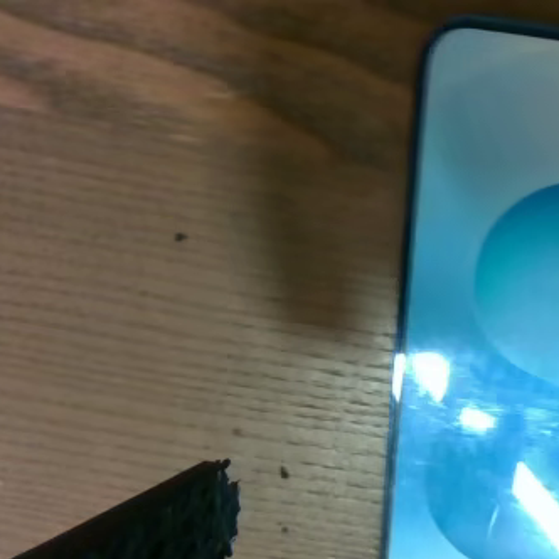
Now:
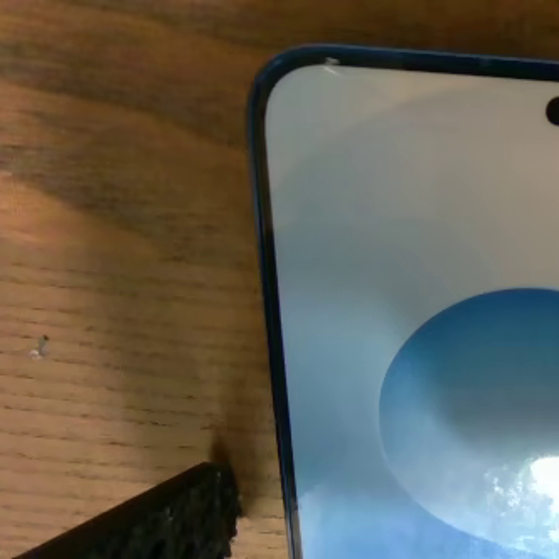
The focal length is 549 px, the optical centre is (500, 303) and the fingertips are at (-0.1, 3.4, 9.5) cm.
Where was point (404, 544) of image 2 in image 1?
[474, 379]
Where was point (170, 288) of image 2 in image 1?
[338, 182]
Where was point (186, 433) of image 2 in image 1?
[322, 293]
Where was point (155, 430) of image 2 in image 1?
[301, 289]
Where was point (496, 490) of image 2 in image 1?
[545, 336]
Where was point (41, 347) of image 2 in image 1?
[236, 220]
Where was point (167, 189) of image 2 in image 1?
[348, 110]
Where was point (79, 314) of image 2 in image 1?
[270, 197]
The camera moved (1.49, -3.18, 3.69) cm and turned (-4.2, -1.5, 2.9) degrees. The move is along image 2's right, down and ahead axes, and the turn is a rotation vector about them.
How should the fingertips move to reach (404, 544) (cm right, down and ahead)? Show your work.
In image 1: (474, 379)
Lens distortion: small
With the camera's turn undone = (474, 379) rotated by (4.2, 1.5, -2.9) degrees = (491, 339)
Parallax in y = 339 - 544 = -205 px
Pixels from centre = 339 - 303 = 36 px
Depth = (focal length * move down - pixels from centre * move ahead) / parallax = (549 * (-3.18) - 36 * 3.69) / (-205) = (-1745.82 - 132.84) / (-205) = -1878.66 / (-205) = 9.2 cm
Right of the camera = (x - centre x) * depth / focal length = (404 - 500) * 9.2 / 549 = -1.6 cm
Down from the camera = (y - centre y) * depth / focal length = (544 - 303) * 9.2 / 549 = 4.0 cm
Offset = (right, down, depth) - fingertips = (-1.6, 4.0, 9.2) - (-0.1, 3.4, 9.5) = (-1.5, 0.6, -0.3) cm
Is that point where the fingertips would close? yes
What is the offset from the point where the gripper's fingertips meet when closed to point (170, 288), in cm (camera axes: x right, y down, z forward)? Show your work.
In image 1: (338, 182)
Lens distortion: small
With the camera's turn undone = (338, 182) rotated by (4.2, 1.5, -2.9) degrees = (344, 148)
Parallax in x = 344 - 170 = 174 px
Pixels from centre = 344 - 500 = -156 px
Depth = (focal length * move right - pixels from centre * move ahead) / parallax = (549 * 1.49 - (-156) * 3.69) / 174 = (818.01 - (-575.64)) / 174 = 1393.65 / 174 = 8.0 cm
Right of the camera = (x - centre x) * depth / focal length = (170 - 500) * 8.0 / 549 = -4.8 cm
Down from the camera = (y - centre y) * depth / focal length = (288 - 303) * 8.0 / 549 = -0.2 cm
Offset = (right, down, depth) - fingertips = (-4.8, -0.2, 8.0) - (-0.1, 3.4, 9.5) = (-4.7, -3.6, -1.5) cm
Is that point where the fingertips would close? no
